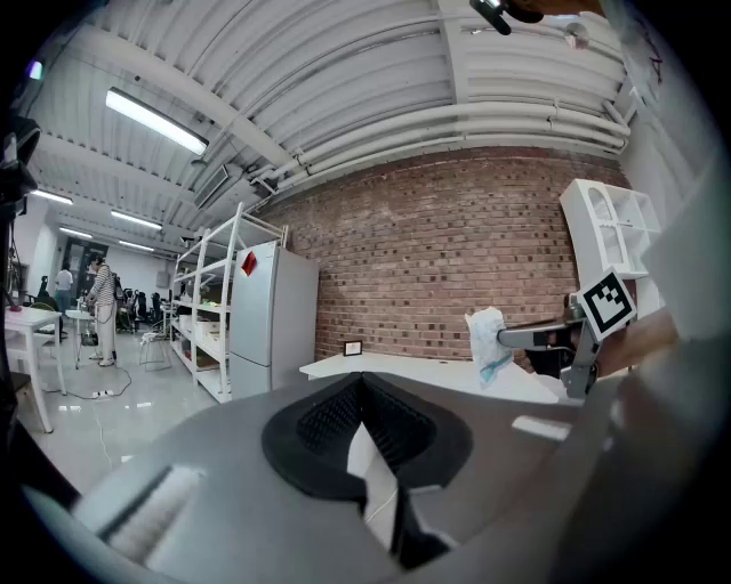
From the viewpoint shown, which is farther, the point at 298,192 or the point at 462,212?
the point at 298,192

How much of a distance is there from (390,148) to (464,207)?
34.77 inches

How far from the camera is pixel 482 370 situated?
0.221 metres

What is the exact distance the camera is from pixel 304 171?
1.581 metres

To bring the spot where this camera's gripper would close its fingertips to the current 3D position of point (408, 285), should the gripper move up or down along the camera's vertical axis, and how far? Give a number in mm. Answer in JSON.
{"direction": "up", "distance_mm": 90}

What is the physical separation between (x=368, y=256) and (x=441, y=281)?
634 millimetres

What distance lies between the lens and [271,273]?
3.434 ft

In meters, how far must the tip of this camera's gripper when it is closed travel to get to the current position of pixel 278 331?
1.173

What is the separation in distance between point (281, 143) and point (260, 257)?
1.569m

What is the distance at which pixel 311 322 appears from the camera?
56.97 inches

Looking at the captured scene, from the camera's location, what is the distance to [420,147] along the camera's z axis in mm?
1334

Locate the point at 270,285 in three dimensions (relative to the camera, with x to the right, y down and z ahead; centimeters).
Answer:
(-60.2, -3.1, 103.6)

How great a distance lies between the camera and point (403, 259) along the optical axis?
133.6cm

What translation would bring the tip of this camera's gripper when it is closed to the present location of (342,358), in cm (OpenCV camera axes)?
(-15.4, 42.2, 103.1)

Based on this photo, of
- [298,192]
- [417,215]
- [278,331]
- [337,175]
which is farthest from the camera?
[298,192]

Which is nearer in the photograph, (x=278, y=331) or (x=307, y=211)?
(x=278, y=331)

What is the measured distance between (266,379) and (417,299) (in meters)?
1.196

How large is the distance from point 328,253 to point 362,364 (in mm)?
1074

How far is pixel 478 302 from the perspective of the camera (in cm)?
108.0

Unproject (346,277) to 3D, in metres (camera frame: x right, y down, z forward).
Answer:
(-0.146, -0.113, 1.517)

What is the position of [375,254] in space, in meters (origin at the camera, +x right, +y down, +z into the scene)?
(0.103, -0.303, 1.437)

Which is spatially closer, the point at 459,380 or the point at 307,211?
the point at 459,380

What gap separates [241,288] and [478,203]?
1968 mm

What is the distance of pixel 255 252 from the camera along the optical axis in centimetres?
113.8

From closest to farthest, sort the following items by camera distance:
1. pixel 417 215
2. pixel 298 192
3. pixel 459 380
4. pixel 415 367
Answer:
pixel 459 380 < pixel 415 367 < pixel 417 215 < pixel 298 192

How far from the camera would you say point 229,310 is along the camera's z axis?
1208 millimetres

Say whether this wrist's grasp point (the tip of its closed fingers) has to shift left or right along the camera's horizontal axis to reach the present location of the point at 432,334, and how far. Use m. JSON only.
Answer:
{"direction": "right", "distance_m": 0.495}
